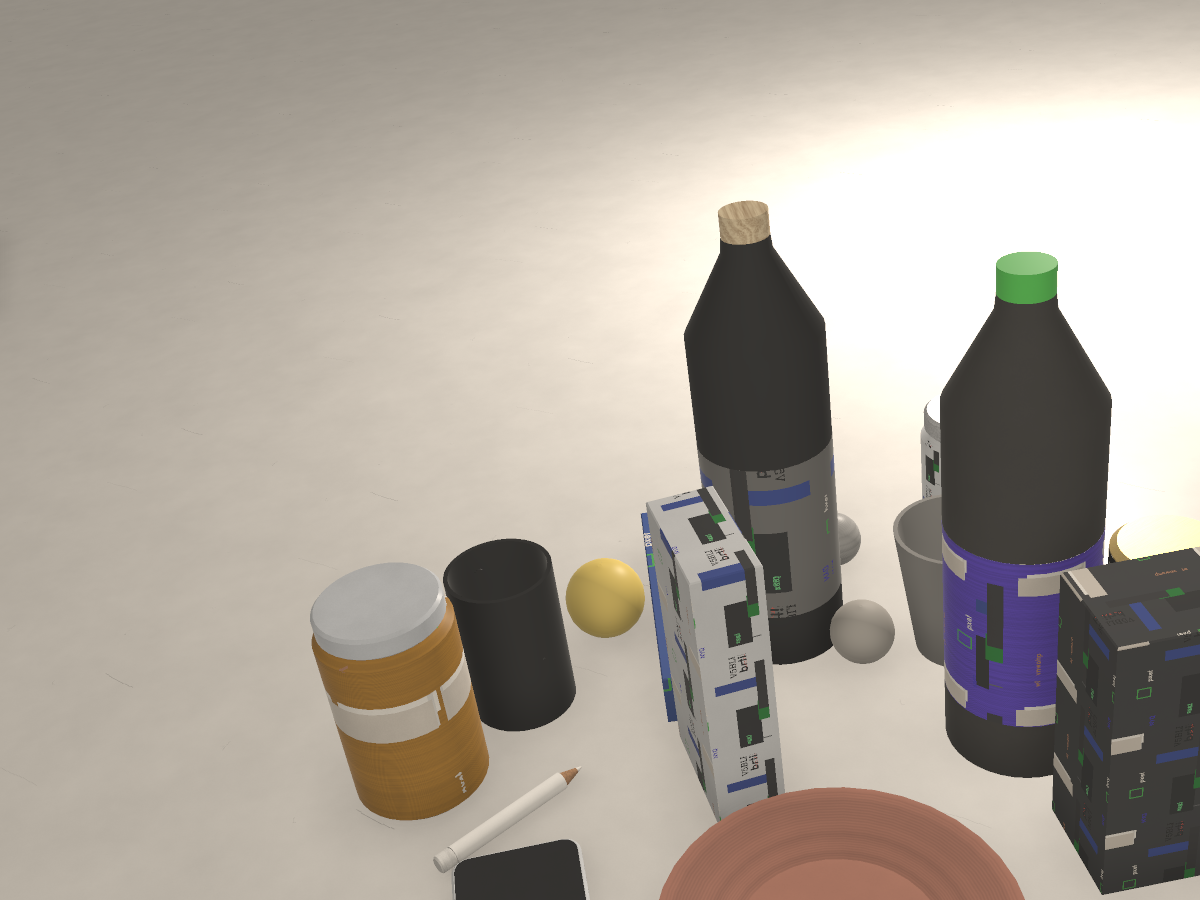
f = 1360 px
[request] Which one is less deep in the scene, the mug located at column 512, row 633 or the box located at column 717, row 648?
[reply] box
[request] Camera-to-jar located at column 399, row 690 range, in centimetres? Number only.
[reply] 78.8
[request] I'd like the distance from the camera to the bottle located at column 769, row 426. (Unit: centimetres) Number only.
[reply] 83.1
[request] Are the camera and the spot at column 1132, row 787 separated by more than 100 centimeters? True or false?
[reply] False
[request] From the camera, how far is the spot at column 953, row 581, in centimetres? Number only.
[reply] 77.0
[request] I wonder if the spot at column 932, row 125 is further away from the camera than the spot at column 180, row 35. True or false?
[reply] False
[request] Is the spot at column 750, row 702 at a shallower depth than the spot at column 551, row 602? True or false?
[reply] True
